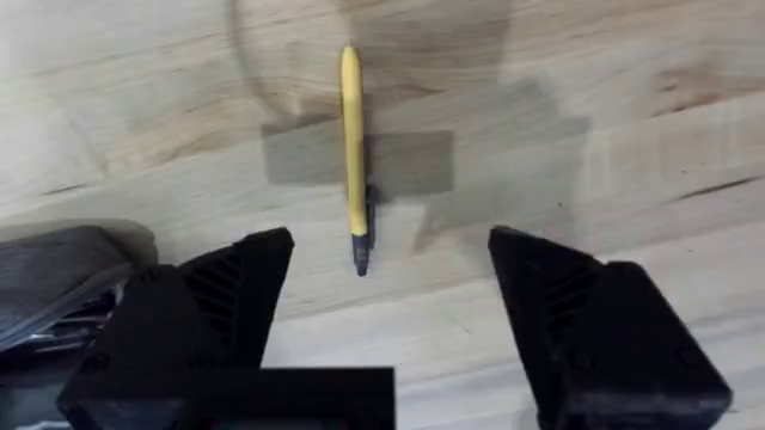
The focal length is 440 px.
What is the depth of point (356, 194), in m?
0.263
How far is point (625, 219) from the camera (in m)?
0.284
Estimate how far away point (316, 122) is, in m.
0.251
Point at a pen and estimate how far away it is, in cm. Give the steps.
Location: (353, 157)
Endpoints: (347, 47), (365, 273)
Apparent size = √((365 − 347)² + (273 − 47)²) = 227 px
Actual size ≈ 14.3 cm
Depth = focal length × actual size ÷ apparent size = 440 × 14.3 ÷ 227 = 27.7 cm
